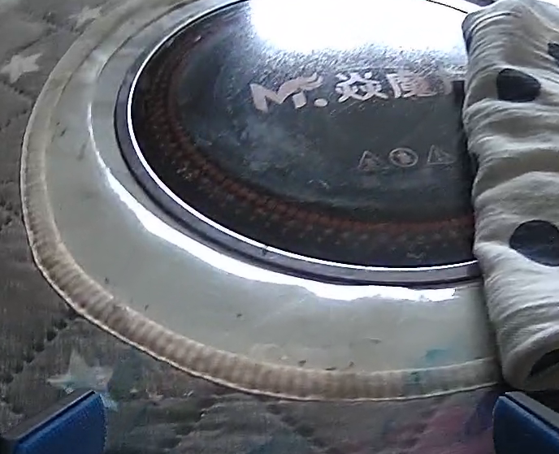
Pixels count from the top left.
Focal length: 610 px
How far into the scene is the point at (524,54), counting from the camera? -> about 0.253m
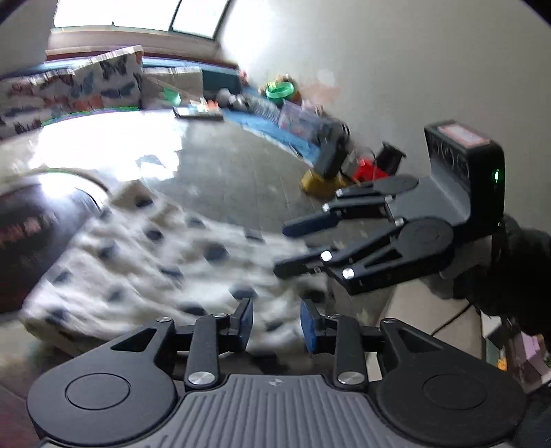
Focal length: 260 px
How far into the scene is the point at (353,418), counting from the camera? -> about 0.045m
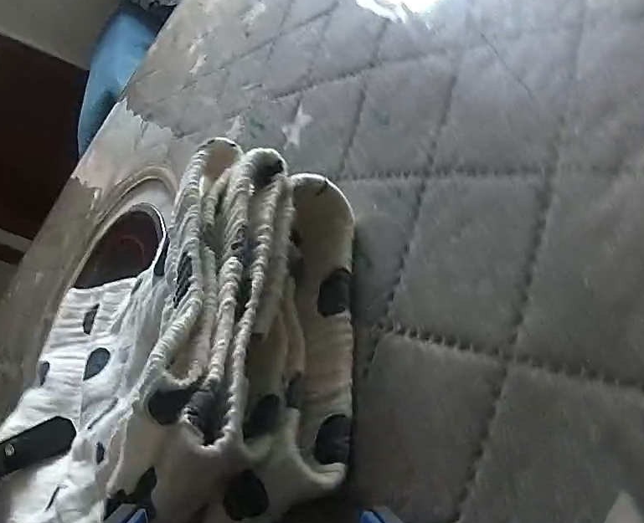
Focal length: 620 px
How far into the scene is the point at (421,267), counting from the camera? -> about 0.192m
